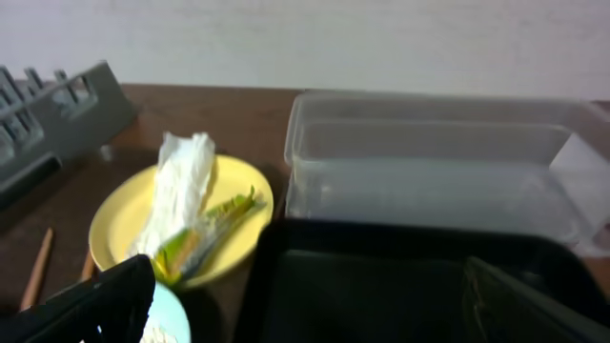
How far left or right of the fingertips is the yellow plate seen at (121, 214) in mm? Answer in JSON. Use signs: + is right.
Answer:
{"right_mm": -201}
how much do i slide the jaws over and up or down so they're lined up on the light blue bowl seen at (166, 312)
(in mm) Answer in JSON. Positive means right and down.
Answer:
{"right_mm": -99, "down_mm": 116}
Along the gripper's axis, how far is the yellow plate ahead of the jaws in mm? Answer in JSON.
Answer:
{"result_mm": 215}
